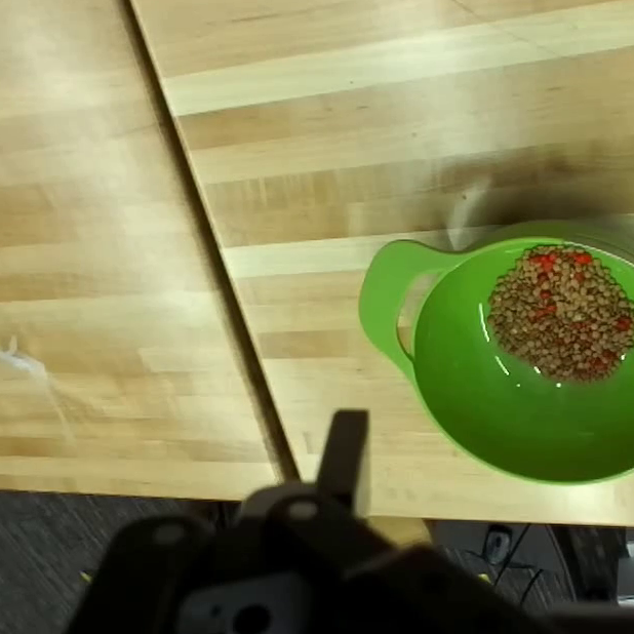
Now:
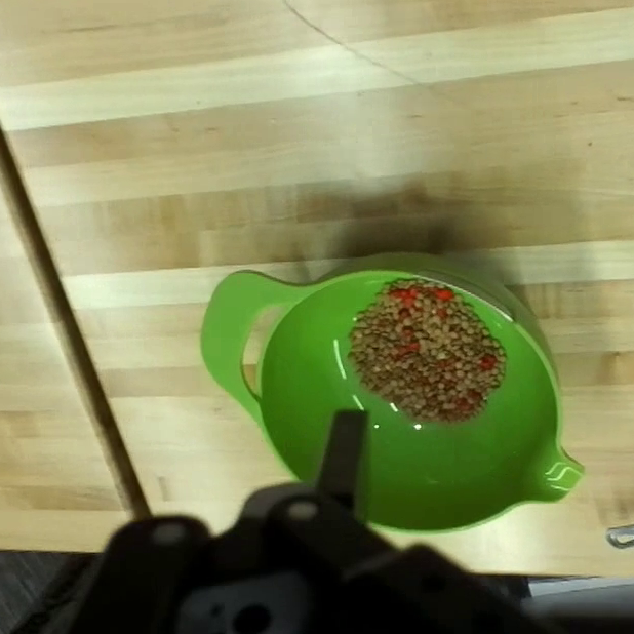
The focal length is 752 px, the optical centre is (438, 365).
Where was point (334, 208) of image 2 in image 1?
[477, 179]
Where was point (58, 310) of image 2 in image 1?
[217, 279]
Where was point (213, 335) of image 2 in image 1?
[371, 300]
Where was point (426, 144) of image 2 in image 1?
[568, 114]
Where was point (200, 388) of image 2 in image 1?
[346, 350]
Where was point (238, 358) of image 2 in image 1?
[394, 321]
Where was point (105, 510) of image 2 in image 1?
[252, 462]
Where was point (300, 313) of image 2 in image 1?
[451, 279]
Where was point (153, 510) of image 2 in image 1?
[297, 463]
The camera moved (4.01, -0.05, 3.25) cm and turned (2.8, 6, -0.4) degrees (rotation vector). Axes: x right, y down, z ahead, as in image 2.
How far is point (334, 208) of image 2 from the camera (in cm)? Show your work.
In image 1: (477, 179)
Lens distortion: small
Corrected for the turn = (477, 179) rotated by (-2.8, -6, 0.4) degrees = (399, 218)
Parallax in x = 399 - 334 = 65 px
Pixels from centre = 399 - 438 = -39 px
Depth = (focal length * move right - pixels from centre * move ahead) / parallax = (752 * 4.01 - (-39) * 3.25) / 65 = (3015.52 - (-126.75)) / 65 = 3142.27 / 65 = 48.3 cm
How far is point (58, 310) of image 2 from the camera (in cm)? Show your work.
In image 1: (217, 279)
Lens distortion: small
Corrected for the turn = (217, 279) rotated by (-2.8, -6, 0.4) degrees = (130, 312)
Parallax in x = 130 - 58 = 72 px
Pixels from centre = 130 - 438 = -308 px
Depth = (focal length * move right - pixels from centre * move ahead) / parallax = (752 * 4.01 - (-308) * 3.25) / 72 = (3015.52 - (-1001)) / 72 = 4016.52 / 72 = 55.8 cm
